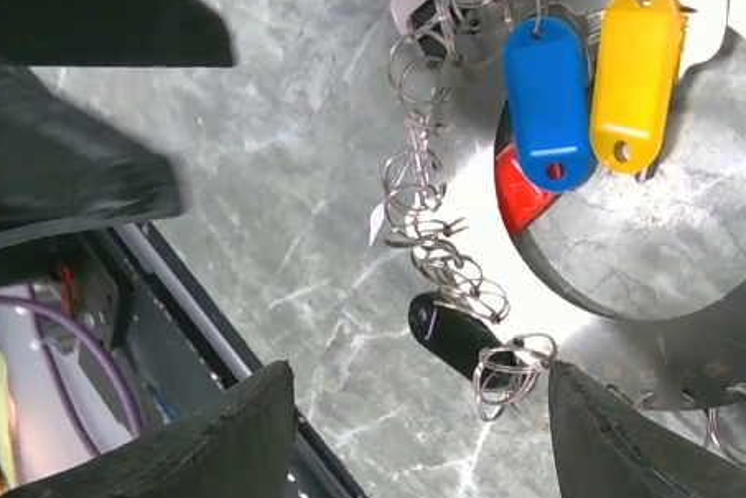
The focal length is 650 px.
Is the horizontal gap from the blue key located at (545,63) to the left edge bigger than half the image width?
yes
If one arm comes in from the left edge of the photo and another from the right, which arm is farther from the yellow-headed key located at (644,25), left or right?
left
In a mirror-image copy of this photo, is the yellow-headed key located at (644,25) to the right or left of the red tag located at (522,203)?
left
